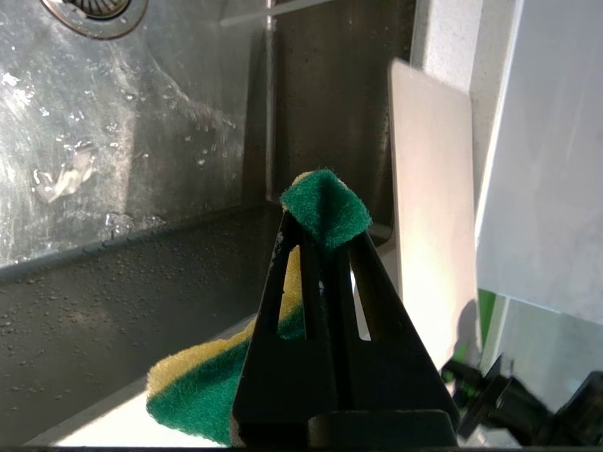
[INFO] camera-to-sponge at (323, 211) distance: 11 centimeters
[INFO] depth reading for the board at (430, 208): 44 centimeters
[INFO] the spot at (159, 331) camera distance: 32 centimeters
[INFO] the spot at (553, 96) z distance from camera: 54 centimeters
[INFO] the spot at (123, 85) vs the spot at (14, 100) closest: the spot at (14, 100)
[INFO] the spot at (101, 177) depth estimate: 41 centimeters
[INFO] the spot at (284, 152) camera range: 57 centimeters
[INFO] the spot at (102, 383) distance from lens: 26 centimeters
